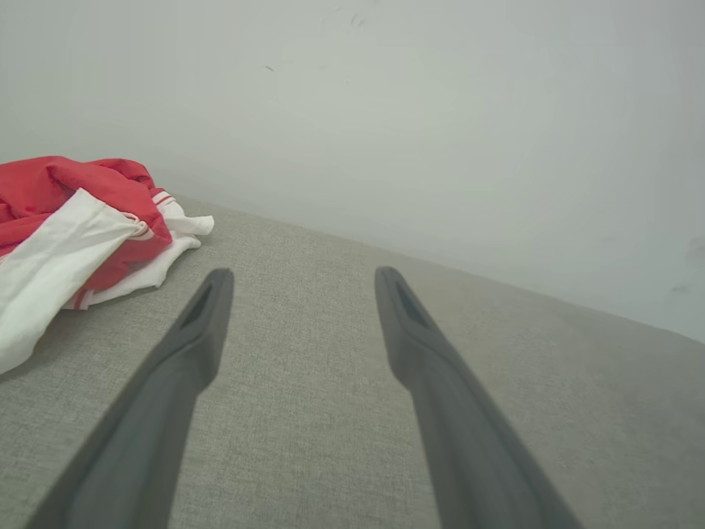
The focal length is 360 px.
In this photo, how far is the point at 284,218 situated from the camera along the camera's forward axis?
2.149 ft

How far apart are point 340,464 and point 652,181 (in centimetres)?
70.9

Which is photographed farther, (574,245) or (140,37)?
(574,245)

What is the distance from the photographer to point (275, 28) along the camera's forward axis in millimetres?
499

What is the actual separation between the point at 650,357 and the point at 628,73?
409mm

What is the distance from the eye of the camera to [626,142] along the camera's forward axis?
0.600m

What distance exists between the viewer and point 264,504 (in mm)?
193

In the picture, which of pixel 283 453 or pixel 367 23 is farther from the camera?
pixel 367 23

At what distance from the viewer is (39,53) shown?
50.0 cm

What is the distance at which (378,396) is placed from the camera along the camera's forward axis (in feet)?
0.900

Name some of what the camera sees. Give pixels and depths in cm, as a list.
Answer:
- garment (17, 249): 19.3 cm

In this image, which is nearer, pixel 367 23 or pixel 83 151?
pixel 367 23

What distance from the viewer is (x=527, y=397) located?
327 mm

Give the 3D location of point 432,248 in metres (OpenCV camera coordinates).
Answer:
(0.148, -0.031, 0.697)

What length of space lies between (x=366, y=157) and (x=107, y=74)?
0.442 metres

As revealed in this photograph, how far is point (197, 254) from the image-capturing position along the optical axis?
13.57 inches

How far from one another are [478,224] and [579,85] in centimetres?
25.7

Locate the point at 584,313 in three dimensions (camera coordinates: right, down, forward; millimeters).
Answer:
(316, 66, 520)
